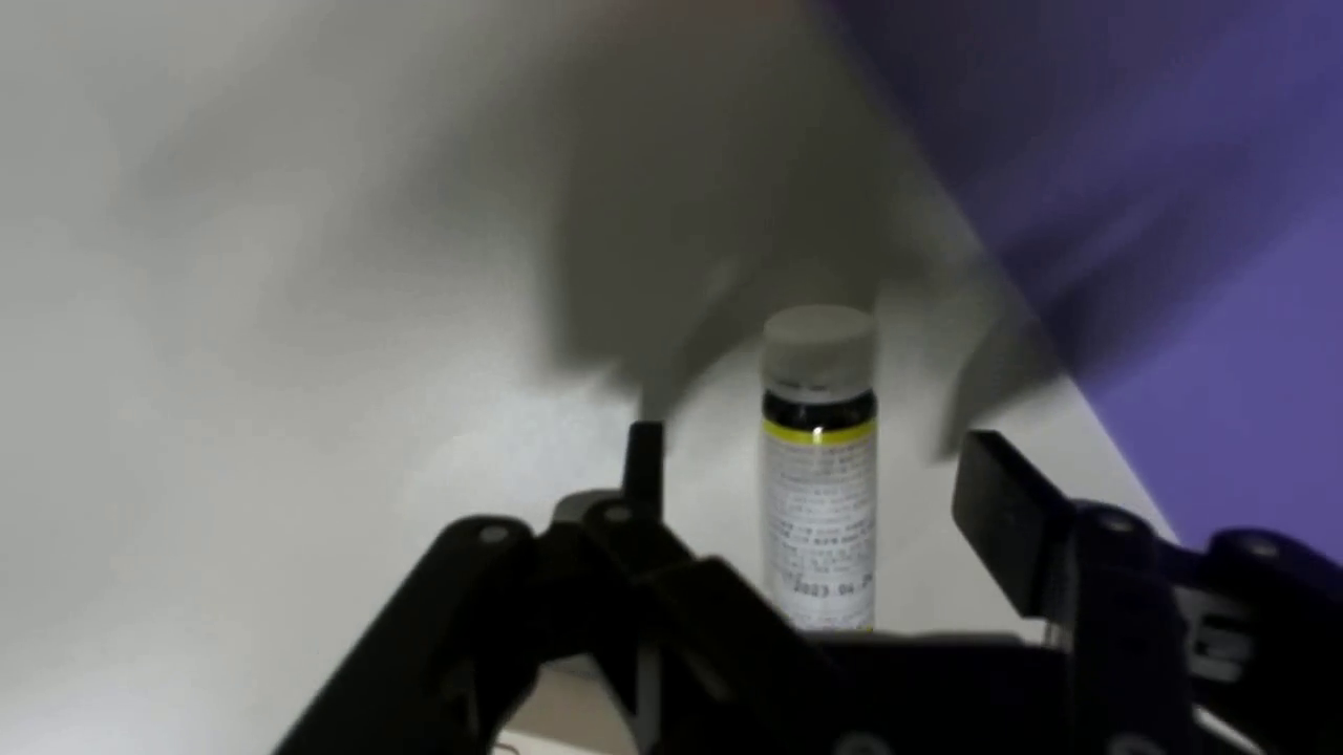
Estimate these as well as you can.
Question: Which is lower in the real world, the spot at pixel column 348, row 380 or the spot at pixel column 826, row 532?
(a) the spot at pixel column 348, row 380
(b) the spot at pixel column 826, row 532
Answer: a

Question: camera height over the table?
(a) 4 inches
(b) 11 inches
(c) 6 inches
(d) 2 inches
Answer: c

